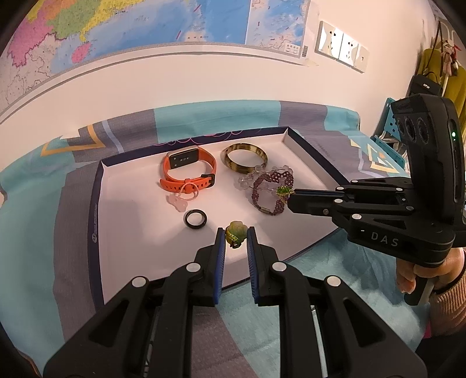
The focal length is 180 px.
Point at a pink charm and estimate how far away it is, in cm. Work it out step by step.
Location: (174, 200)
Edge pixels: (169, 195), (186, 209)
Span in the image = sqrt((186 - 169)**2 + (209 - 195)**2) = 22 px
Actual span ~ 2.3 cm
Depth = focal length * actual span / span in the image = 180 * 2.3 / 22 = 18.8 cm
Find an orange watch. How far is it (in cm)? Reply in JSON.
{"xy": [188, 155], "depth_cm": 22.3}
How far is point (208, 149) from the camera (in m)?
0.248
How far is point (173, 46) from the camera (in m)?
0.203
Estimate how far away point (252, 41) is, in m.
0.241
